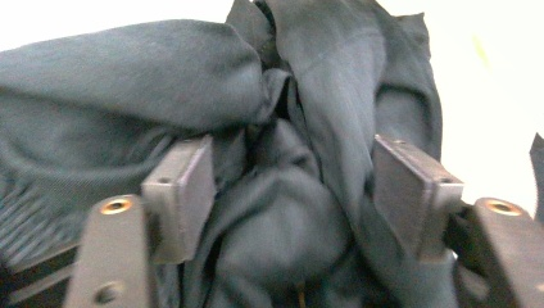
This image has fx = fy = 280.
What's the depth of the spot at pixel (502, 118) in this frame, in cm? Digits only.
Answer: 20.9
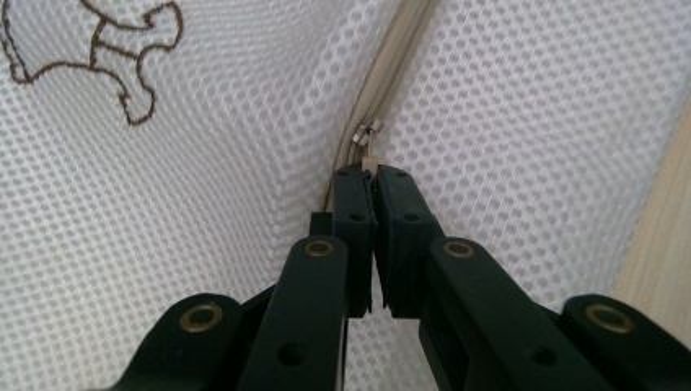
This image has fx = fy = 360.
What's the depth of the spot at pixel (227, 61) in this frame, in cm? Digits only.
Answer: 12.3
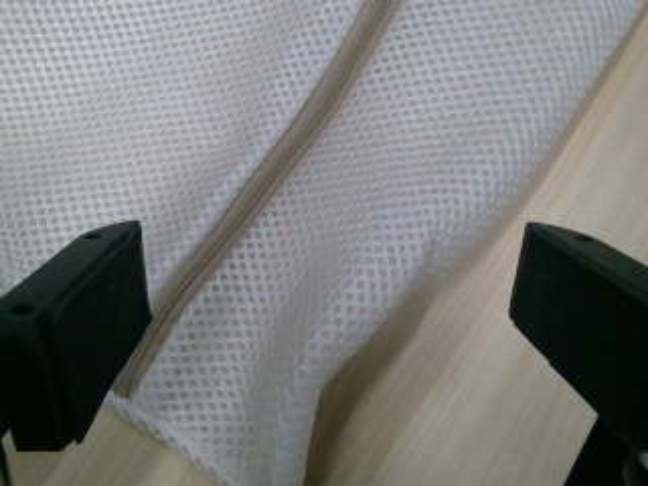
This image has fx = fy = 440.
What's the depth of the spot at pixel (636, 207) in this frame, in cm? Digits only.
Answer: 16.9
